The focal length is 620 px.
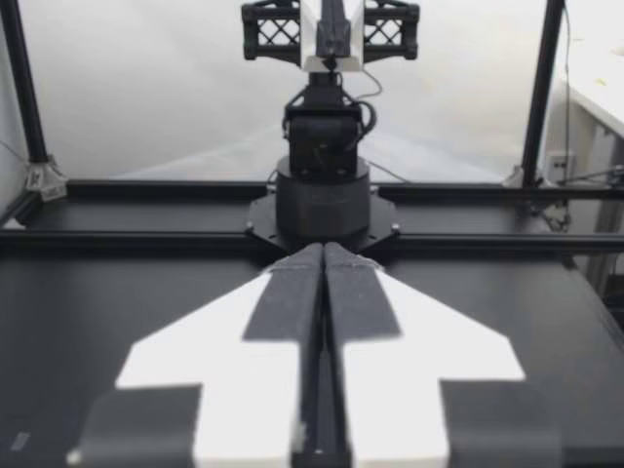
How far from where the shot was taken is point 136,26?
907mm

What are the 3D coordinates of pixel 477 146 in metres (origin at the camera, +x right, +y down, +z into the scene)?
(0.234, -0.135, 0.998)

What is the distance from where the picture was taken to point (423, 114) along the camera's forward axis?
3.191 feet

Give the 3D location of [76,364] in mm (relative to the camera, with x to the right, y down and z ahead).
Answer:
(-231, 122, 564)

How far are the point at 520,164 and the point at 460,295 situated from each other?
1.366ft

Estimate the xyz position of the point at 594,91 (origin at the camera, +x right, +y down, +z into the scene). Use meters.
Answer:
(0.471, -0.251, 1.114)

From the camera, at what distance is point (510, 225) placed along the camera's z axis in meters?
0.835

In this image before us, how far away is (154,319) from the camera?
0.627 metres

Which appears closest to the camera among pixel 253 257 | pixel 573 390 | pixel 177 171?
pixel 573 390

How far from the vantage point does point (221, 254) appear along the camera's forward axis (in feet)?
2.473

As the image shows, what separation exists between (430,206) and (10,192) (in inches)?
23.35

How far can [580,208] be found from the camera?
3.688 ft

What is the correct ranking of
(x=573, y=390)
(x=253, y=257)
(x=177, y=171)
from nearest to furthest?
(x=573, y=390), (x=253, y=257), (x=177, y=171)

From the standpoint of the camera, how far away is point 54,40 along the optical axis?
911 millimetres

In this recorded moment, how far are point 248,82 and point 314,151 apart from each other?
322 mm

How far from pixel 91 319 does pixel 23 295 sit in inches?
3.89

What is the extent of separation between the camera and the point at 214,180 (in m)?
0.937

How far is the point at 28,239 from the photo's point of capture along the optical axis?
767 millimetres

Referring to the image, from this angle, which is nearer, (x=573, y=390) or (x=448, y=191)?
(x=573, y=390)

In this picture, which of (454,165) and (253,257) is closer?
(253,257)

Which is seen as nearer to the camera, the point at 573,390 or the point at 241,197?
the point at 573,390

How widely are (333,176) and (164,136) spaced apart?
0.392m

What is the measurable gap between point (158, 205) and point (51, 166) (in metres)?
0.179
